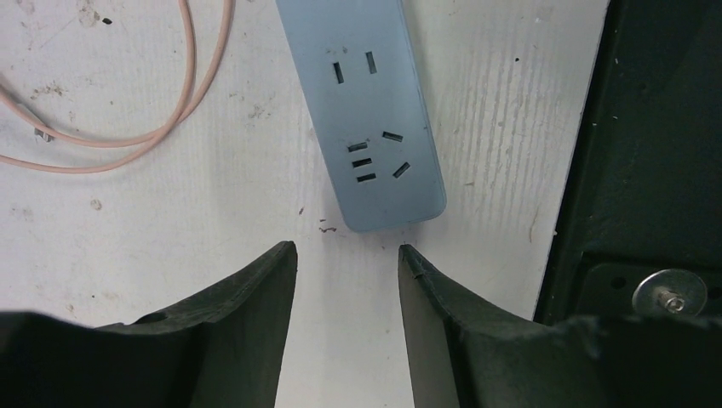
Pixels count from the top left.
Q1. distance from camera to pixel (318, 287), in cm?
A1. 19.8 cm

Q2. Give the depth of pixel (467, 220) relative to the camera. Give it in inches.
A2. 6.9 in

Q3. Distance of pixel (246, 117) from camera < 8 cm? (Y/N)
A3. N

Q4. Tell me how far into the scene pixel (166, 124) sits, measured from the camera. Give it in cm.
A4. 17.7 cm

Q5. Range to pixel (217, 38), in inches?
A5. 6.5 in

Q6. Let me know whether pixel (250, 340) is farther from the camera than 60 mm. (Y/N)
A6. Y

